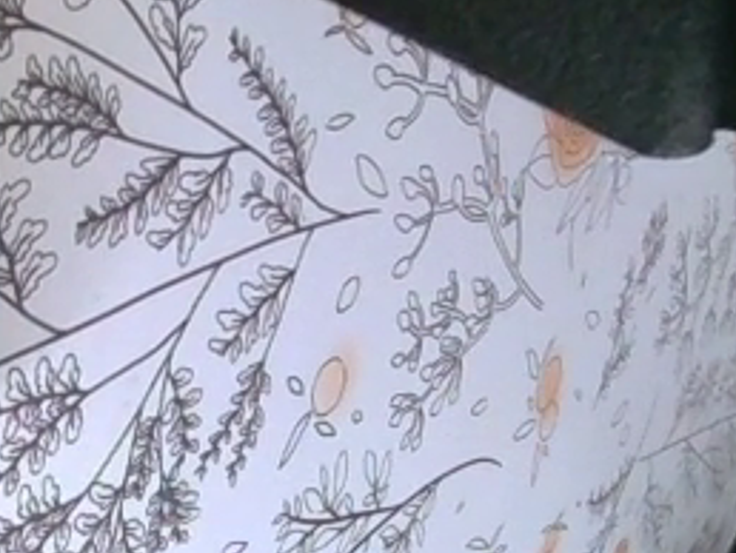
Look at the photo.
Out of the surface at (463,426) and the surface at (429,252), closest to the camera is the surface at (429,252).
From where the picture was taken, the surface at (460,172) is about 18.9cm away.
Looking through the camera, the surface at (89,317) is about 11.7cm away.
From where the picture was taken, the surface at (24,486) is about 11.3cm away.
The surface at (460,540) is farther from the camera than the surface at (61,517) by 10.4cm.
